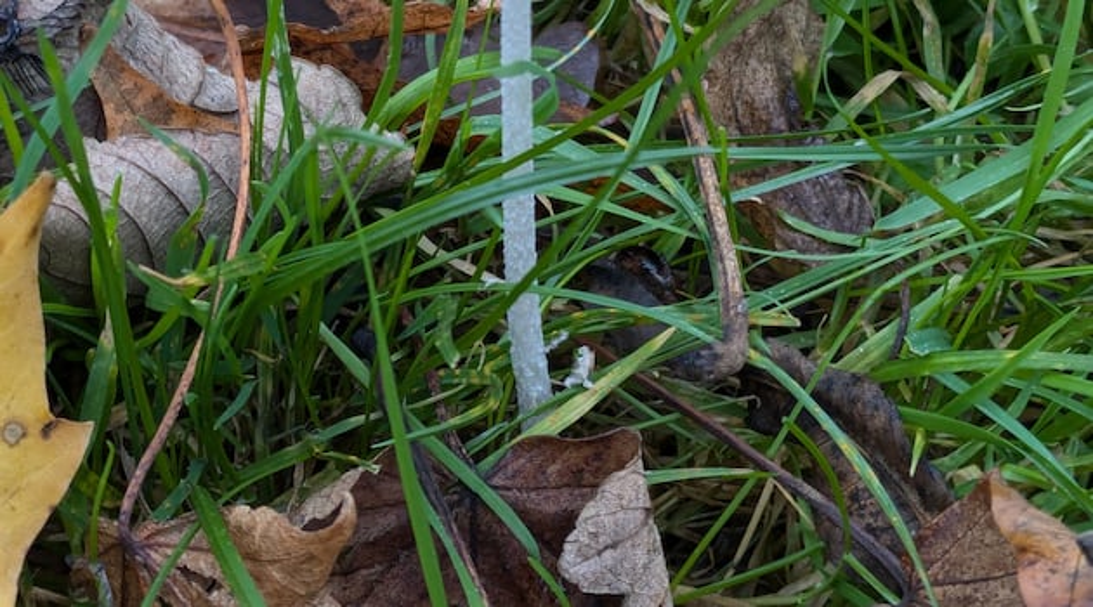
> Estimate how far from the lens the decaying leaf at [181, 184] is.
36.2 cm.
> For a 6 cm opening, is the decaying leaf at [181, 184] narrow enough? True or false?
True.
